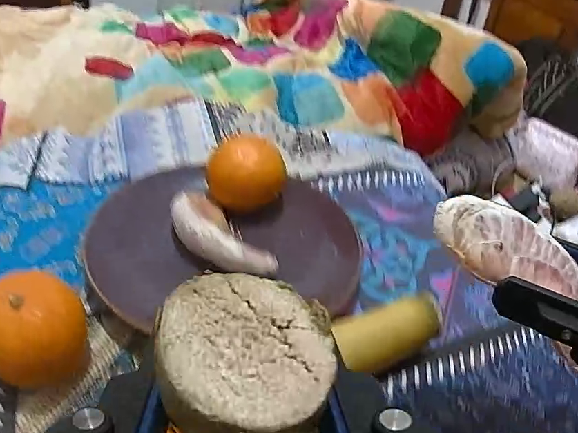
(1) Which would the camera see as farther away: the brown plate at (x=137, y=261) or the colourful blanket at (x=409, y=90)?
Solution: colourful blanket
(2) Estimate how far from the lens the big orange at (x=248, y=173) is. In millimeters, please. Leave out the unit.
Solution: 319
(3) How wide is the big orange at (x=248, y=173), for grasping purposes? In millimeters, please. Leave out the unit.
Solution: 63
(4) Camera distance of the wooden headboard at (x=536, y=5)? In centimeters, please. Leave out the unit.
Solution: 107.1
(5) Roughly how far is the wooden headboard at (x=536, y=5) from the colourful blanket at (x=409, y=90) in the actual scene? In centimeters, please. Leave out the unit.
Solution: 97.2
